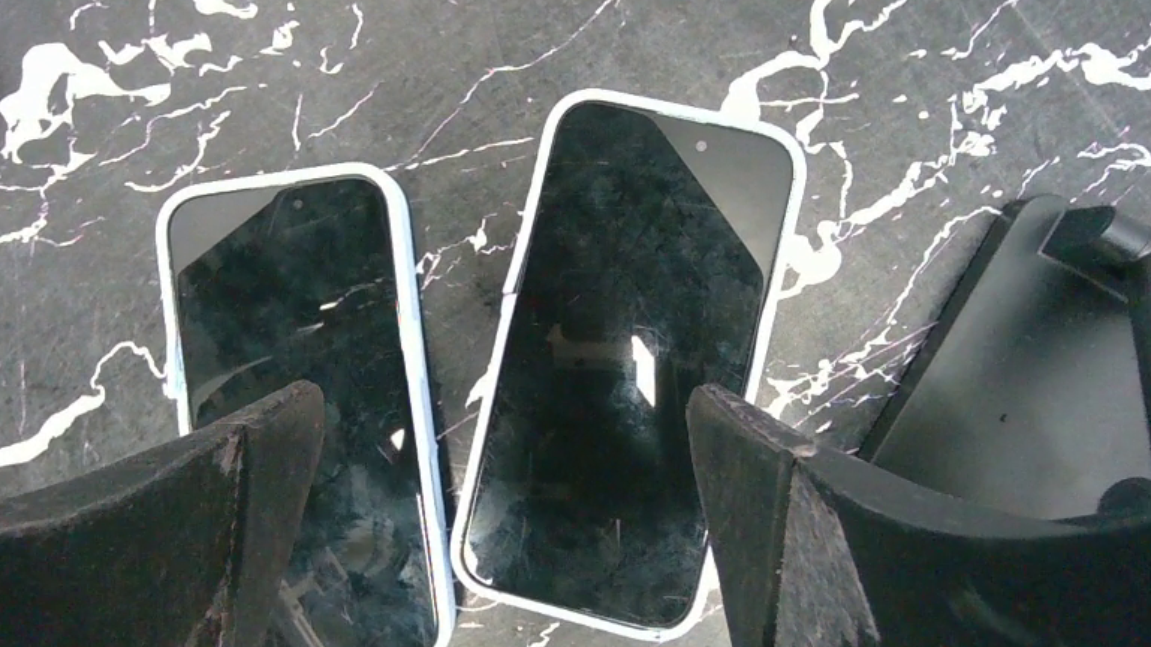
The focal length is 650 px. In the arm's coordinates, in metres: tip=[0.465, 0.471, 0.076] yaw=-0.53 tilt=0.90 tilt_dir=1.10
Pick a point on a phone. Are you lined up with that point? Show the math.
Phone: pixel (639, 297)
Where the gripper would land if lowered vertically: (519, 383)
Offset right in the picture: about 0.034 m
Offset up in the picture: about 0.025 m
Picture right, in the arm's axes = (cos(yaw), sin(yaw)) = (cos(-0.53), sin(-0.53)) = (0.863, -0.506)
Picture up, in the arm's axes = (-sin(yaw), cos(yaw)) = (0.506, 0.863)
Move = offset right * picture right + offset up * picture up = 0.034 * (0.863, -0.506) + 0.025 * (0.506, 0.863) = (0.042, 0.004) m
New position = tip + move = (0.465, 0.471) + (0.042, 0.004) = (0.507, 0.475) m
Length of the move = sqrt(0.042^2 + 0.004^2) = 0.042 m
Lined up (within 0.02 m)? 0.042 >= 0.02, so no
